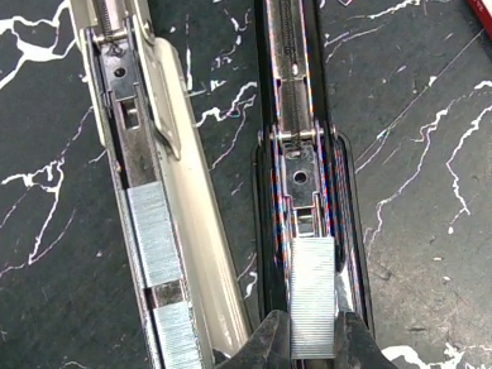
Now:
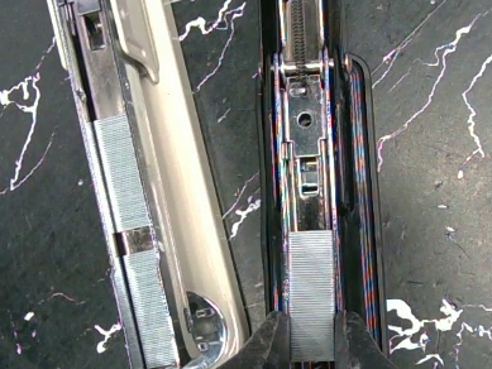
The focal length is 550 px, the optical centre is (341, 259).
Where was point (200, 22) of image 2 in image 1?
[215, 111]
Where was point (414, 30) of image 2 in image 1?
[401, 114]
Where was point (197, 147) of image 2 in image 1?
[215, 215]
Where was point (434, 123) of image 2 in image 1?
[424, 188]
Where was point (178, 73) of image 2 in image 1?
[198, 152]
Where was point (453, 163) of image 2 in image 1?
[443, 221]
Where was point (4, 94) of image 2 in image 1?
[28, 177]
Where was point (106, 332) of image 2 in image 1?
out of view
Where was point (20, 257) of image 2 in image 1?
[34, 328]
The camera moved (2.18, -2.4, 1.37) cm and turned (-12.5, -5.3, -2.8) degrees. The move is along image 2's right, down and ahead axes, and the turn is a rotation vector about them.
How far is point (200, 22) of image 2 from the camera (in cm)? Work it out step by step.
In image 1: (215, 111)
Lens distortion: small
Corrected for the turn = (215, 111) rotated by (12.5, 5.3, 2.8) degrees = (270, -30)
Parallax in x = 270 - 200 = 70 px
Pixels from centre = 270 - 341 = -71 px
Depth = (focal length * move right - pixels from centre * move ahead) / parallax = (550 * 2.18 - (-71) * 1.37) / 70 = (1199 - (-97.27)) / 70 = 1296.27 / 70 = 18.5 cm
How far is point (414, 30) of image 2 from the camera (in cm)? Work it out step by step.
In image 1: (401, 114)
Lens distortion: small
Corrected for the turn = (401, 114) rotated by (12.5, 5.3, 2.8) degrees = (472, -23)
Parallax in x = 472 - 414 = 58 px
Pixels from centre = 472 - 341 = 131 px
Depth = (focal length * move right - pixels from centre * move ahead) / parallax = (550 * 2.18 - 131 * 1.37) / 58 = (1199 - 179.47) / 58 = 1019.53 / 58 = 17.6 cm
